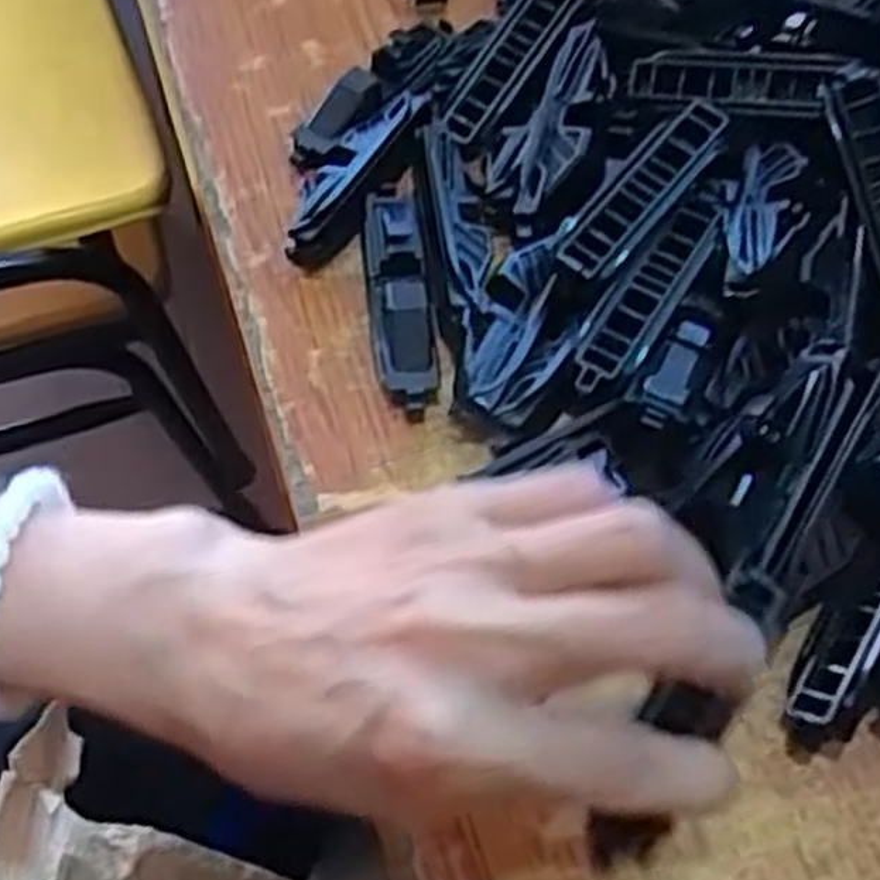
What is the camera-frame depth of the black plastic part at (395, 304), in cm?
35.3
